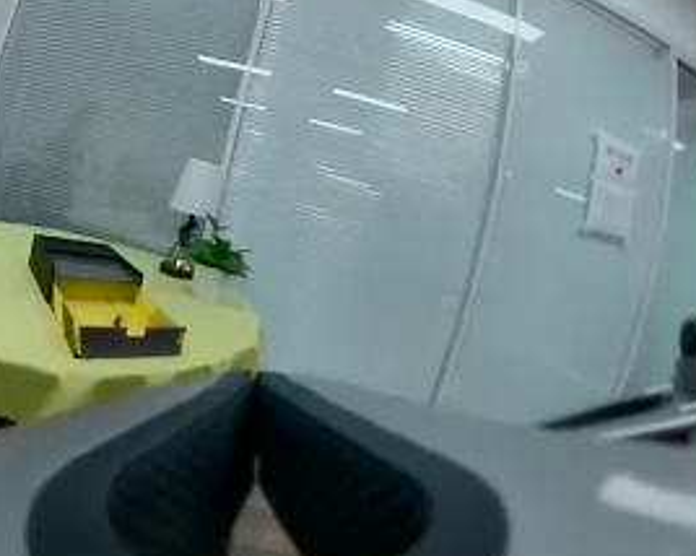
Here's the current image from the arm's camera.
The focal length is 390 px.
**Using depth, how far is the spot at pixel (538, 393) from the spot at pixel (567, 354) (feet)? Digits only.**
0.7

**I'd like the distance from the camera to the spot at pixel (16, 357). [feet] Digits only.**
1.4

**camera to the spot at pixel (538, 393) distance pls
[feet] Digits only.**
6.3

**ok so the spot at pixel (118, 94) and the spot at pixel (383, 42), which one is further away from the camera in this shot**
spot at pixel (383, 42)

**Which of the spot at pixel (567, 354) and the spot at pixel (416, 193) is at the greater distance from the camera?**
spot at pixel (567, 354)

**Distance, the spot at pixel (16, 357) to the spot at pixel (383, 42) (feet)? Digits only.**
5.2

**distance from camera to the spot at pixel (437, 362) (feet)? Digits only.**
5.7

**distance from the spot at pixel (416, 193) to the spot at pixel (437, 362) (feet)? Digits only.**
2.3

